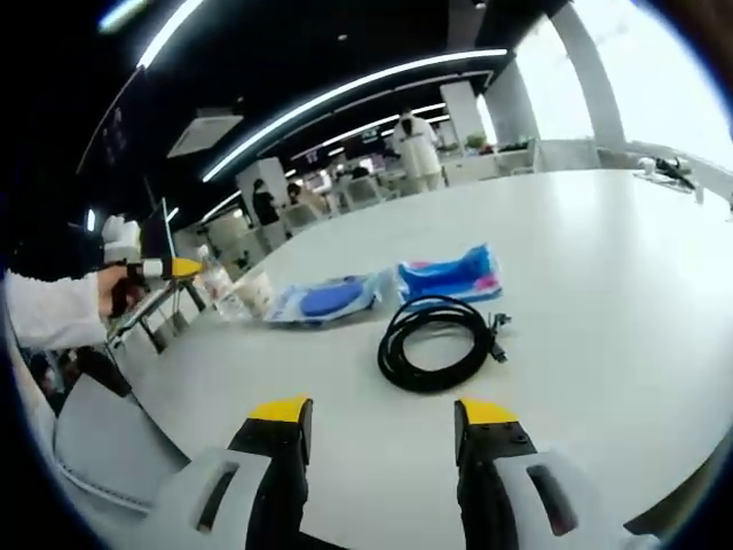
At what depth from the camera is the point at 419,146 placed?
2.34 meters

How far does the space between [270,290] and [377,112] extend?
568.1 centimetres

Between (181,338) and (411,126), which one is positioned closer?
(181,338)

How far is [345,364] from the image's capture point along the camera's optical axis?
9.78 inches

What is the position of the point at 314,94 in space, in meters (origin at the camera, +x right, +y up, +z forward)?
(-1.028, 3.100, 2.910)

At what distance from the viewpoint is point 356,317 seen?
323mm

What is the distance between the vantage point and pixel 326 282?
0.44m

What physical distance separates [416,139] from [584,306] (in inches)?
106.34

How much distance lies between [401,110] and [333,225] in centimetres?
229.7

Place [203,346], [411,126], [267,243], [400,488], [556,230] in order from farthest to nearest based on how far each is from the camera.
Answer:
1. [267,243]
2. [411,126]
3. [203,346]
4. [556,230]
5. [400,488]

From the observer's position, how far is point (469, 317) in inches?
8.90

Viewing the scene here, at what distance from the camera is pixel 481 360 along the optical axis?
0.18 m

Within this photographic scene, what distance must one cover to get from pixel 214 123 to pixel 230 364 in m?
3.36

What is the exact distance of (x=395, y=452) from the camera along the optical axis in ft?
0.48

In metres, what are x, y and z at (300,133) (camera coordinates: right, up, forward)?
(-1.744, 3.447, 4.480)

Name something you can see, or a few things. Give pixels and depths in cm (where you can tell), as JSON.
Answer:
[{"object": "cup", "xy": [254, 291], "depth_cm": 38.2}, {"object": "cable", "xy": [436, 342]}, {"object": "packet", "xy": [450, 277], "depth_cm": 30.3}]

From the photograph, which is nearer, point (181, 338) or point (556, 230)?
point (556, 230)

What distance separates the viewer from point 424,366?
21.2cm
